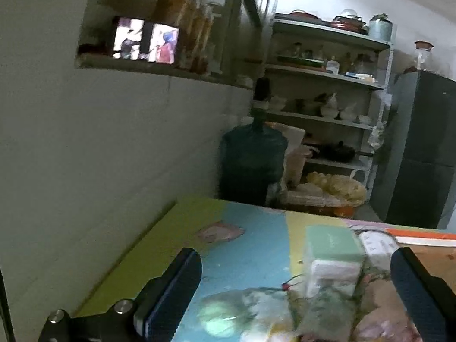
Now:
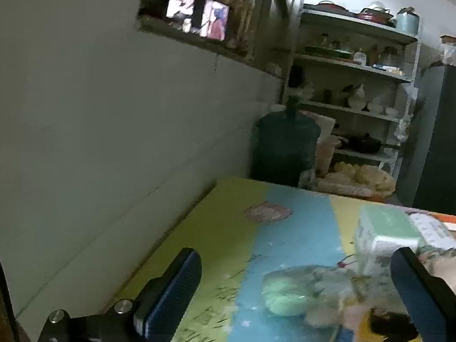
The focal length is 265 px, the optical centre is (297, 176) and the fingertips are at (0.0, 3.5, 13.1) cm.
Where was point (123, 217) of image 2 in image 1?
[77, 243]
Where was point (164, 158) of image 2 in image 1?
[115, 184]
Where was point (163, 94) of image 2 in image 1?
[110, 124]
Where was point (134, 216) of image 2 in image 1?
[88, 241]
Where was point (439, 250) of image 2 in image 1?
[384, 272]
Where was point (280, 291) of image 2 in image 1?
[214, 314]
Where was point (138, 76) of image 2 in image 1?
[82, 112]
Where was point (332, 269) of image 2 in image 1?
[271, 292]
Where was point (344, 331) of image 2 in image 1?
out of view
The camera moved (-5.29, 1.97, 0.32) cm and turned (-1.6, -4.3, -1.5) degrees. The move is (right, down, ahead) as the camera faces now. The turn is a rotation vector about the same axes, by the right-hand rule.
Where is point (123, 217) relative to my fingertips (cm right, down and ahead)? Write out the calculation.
Same point in image 1: (77, 243)
Lens distortion: too large to triangulate
Depth by eye ≈ 22.7 cm
Right of the camera ≈ -17.9 cm
Down from the camera ≈ 4.2 cm
From the fingertips = (right, down, depth) - fingertips = (-17.9, 4.2, 22.7) - (0.0, 3.5, 13.1) = (-17.9, 0.7, 9.6) cm
Between the fingers? no
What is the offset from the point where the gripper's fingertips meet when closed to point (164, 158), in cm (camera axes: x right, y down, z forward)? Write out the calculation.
Same point in image 1: (115, 184)
Lens distortion: too large to triangulate
Depth by eye ≈ 31.0 cm
Right of the camera ≈ -17.2 cm
Down from the camera ≈ -2.4 cm
From the fingertips = (right, down, depth) - fingertips = (-17.2, -2.4, 31.0) - (0.0, 3.5, 13.1) = (-17.2, -5.9, 17.9) cm
Between the fingers? no
